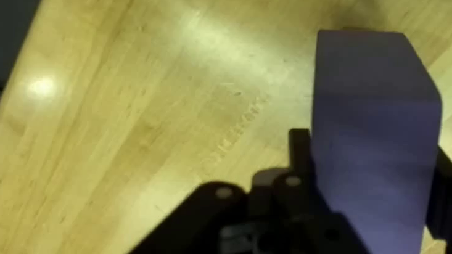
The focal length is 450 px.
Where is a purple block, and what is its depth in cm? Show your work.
Position in the image: (377, 142)
Edges: (310, 142), (437, 151)
Size in the image = √((437 − 310)² + (151 − 142)²) = 127 px
Actual size ≈ 3.7 cm
Depth = focal length × actual size ÷ size in the image = 450 × 3.7 ÷ 127 = 13.1 cm
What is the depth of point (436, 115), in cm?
12.7
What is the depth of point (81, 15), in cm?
23.2
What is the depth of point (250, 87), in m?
0.24
